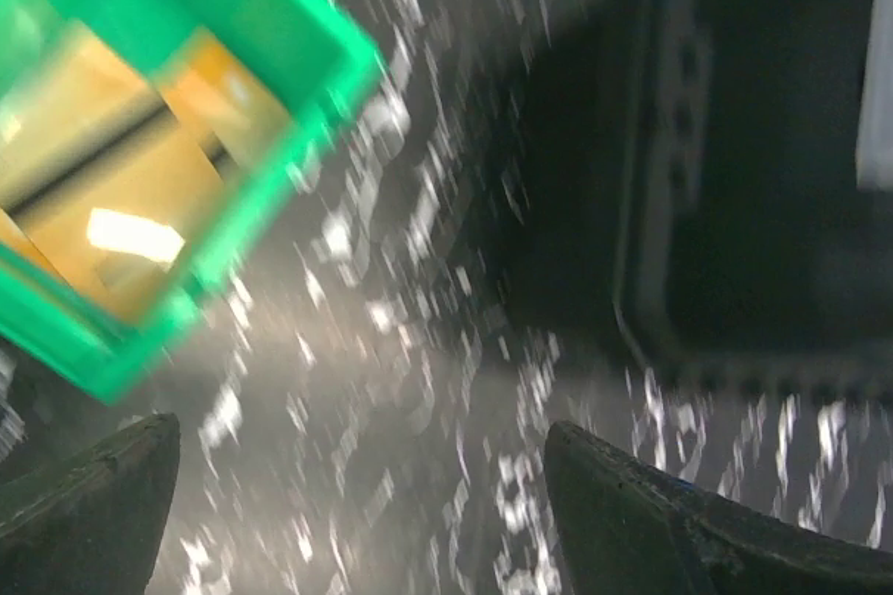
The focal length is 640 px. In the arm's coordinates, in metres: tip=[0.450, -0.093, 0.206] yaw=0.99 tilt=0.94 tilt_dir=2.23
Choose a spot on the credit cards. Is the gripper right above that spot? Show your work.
Credit cards: pixel (109, 189)
Where the gripper would land: (214, 388)
Error right in the image ≈ -0.048 m
Error up in the image ≈ 0.094 m
Image right, in the arm's axes = (cos(yaw), sin(yaw)) = (cos(0.99), sin(0.99)) = (0.549, 0.836)
Image up, in the arm's axes = (-sin(yaw), cos(yaw)) = (-0.836, 0.549)
Move = error right * image right + error up * image up = -0.048 * (0.549, 0.836) + 0.094 * (-0.836, 0.549) = (-0.105, 0.011) m
New position = tip + move = (0.450, -0.093) + (-0.105, 0.011) = (0.345, -0.082) m
Length of the move = sqrt((-0.105)^2 + 0.011^2) = 0.106 m
Lined up (within 0.02 m)? 0.106 >= 0.02, so no
